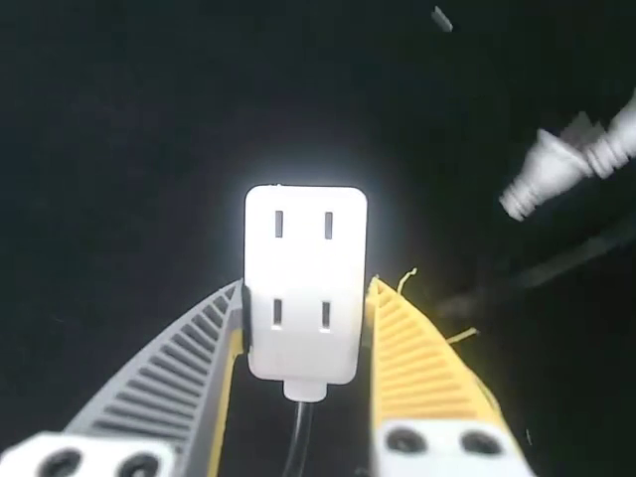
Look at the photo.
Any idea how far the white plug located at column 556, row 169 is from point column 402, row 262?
Roughly 8.1 cm.

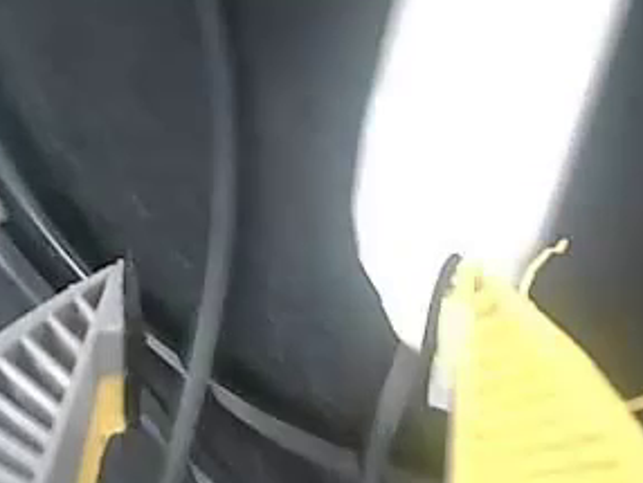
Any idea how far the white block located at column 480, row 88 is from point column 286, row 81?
Roughly 2.8 cm.

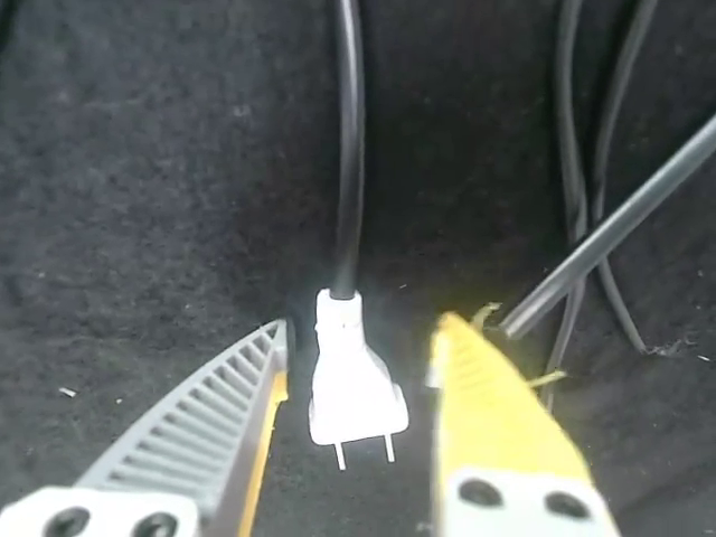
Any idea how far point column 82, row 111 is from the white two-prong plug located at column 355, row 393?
Roughly 7.9 cm.

